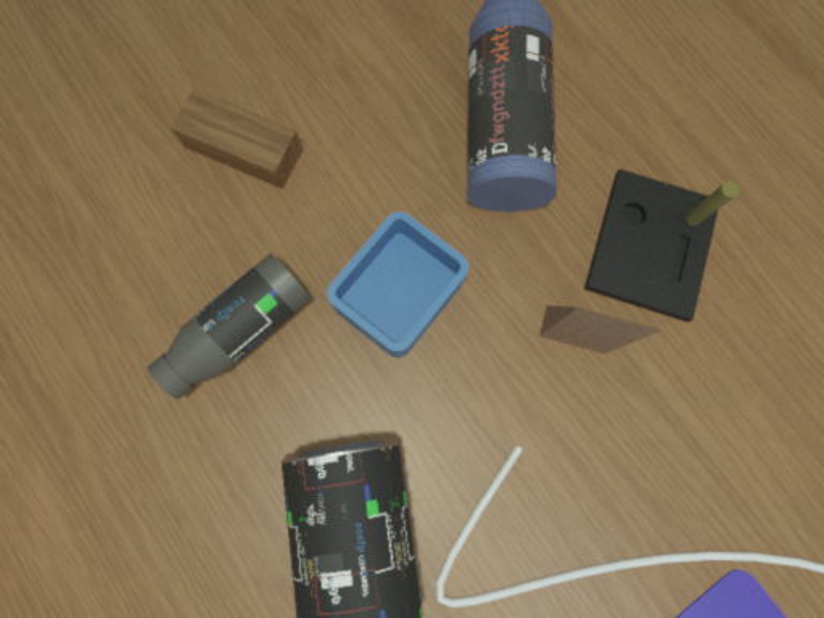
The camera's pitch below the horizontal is 78 degrees.
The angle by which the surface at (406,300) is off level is 0 degrees.
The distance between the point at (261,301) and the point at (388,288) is 92 mm.
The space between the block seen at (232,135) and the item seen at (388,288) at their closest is 85 mm.
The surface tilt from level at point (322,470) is 12 degrees.
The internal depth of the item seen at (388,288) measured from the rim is 29 mm.
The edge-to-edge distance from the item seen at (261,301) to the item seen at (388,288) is 13 mm.
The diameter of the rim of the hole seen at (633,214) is 19 mm.
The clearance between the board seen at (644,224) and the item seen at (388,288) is 89 mm.
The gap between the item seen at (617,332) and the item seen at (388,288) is 63 mm.
